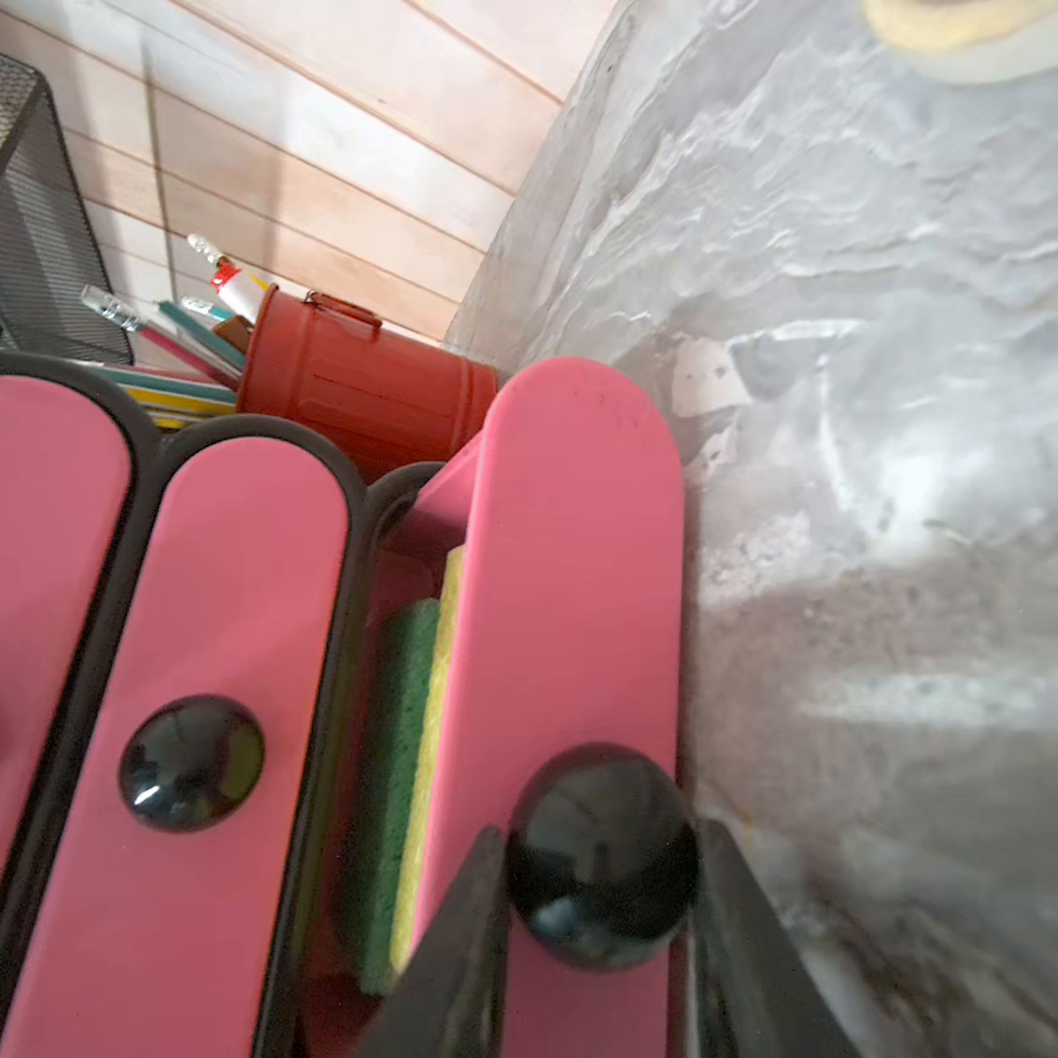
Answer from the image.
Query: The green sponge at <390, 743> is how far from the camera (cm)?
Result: 18.6
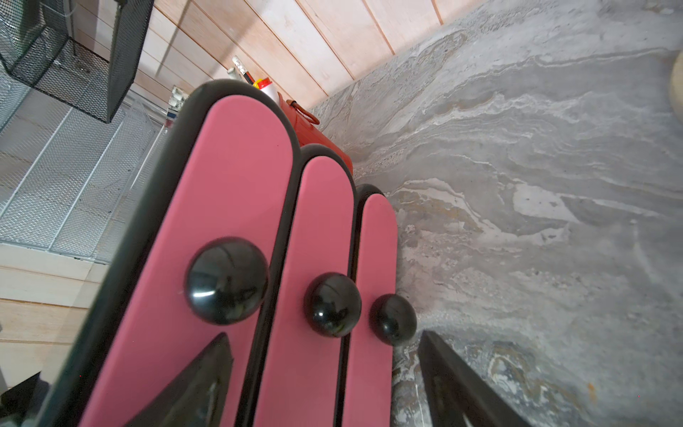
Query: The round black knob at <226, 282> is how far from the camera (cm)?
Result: 7.9
